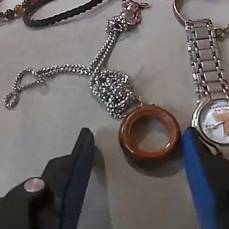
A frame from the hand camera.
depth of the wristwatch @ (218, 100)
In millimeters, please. Roughly 128 millimeters
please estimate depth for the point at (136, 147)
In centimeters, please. Roughly 12.4 centimeters
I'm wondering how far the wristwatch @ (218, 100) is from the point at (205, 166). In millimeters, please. Roughly 53 millimeters
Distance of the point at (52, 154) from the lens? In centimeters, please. Roughly 13.0 centimeters
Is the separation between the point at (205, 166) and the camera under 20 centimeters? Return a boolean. True
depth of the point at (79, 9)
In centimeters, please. Roughly 17.3 centimeters
